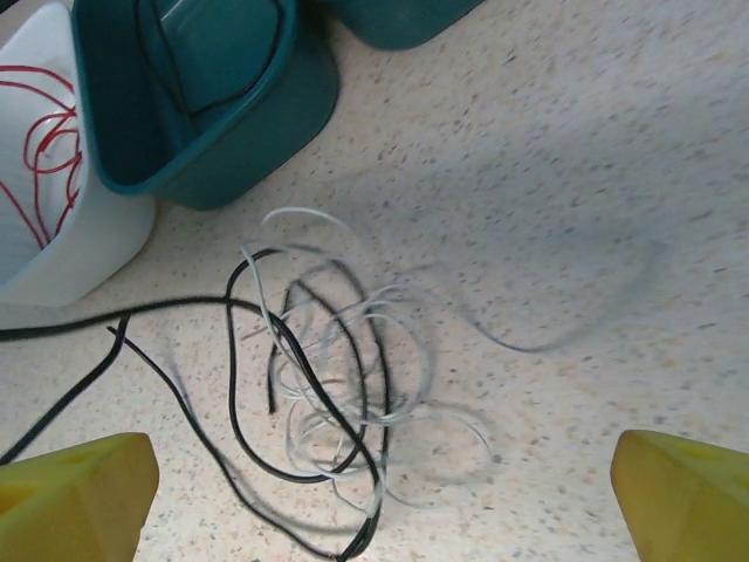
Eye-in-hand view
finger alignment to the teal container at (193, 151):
101 mm to the left / 28 mm up.
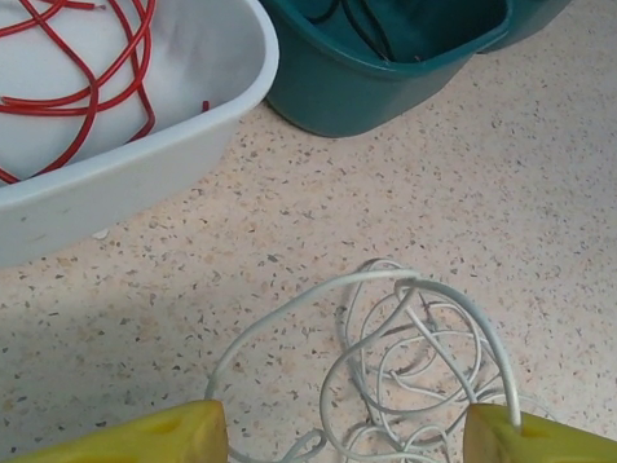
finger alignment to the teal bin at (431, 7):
55 mm to the right / 63 mm up.
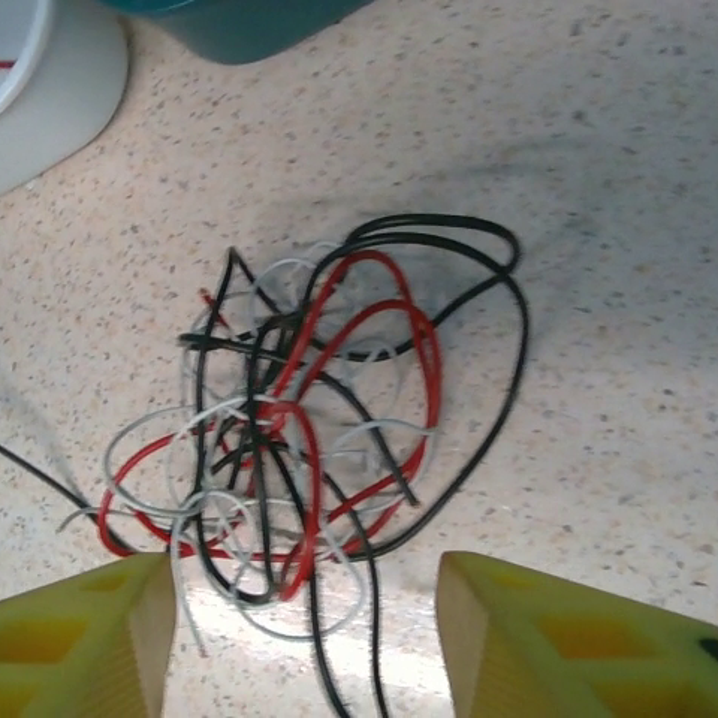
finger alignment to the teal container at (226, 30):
28 mm to the left / 88 mm up.
